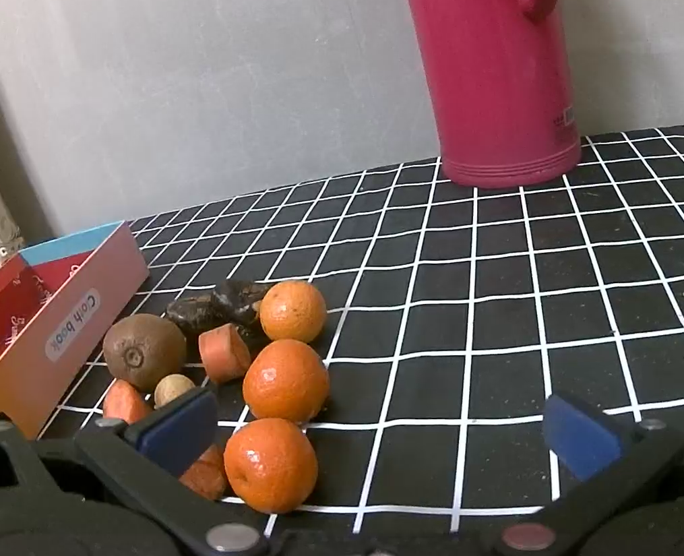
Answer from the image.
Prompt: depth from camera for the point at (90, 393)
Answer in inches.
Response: 12.1in.

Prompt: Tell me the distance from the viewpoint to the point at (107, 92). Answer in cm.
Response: 57.6cm.

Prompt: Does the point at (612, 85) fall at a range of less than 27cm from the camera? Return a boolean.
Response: False

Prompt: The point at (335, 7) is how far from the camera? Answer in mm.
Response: 464mm.

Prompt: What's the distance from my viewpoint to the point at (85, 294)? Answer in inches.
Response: 13.9in.

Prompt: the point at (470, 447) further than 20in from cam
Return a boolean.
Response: False

